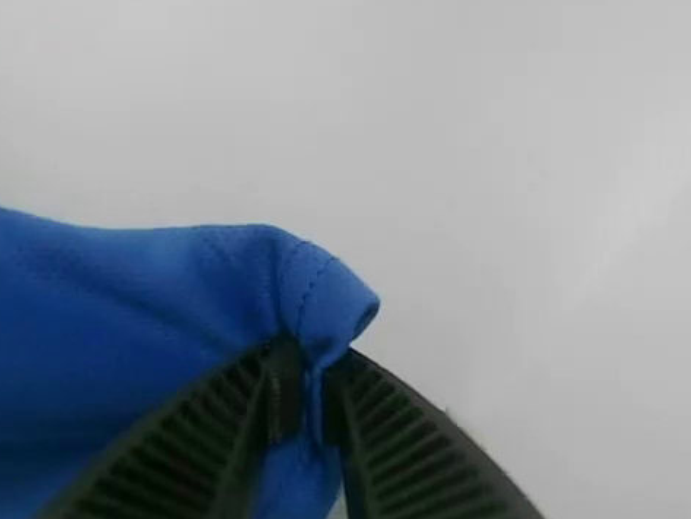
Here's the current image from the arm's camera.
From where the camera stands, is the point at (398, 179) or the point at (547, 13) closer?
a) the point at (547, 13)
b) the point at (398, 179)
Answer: a)
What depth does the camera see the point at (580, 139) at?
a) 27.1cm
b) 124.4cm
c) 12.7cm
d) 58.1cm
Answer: d)
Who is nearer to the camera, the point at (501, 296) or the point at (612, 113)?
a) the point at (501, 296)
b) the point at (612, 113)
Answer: b)
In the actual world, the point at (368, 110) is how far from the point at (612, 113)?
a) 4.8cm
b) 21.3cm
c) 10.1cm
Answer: b)
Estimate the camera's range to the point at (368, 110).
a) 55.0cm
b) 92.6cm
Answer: a)
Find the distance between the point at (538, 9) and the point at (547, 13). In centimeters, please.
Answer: 0.8cm
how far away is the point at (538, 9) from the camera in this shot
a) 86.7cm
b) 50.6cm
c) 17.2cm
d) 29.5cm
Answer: b)
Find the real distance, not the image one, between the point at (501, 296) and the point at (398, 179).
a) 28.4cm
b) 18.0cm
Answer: b)
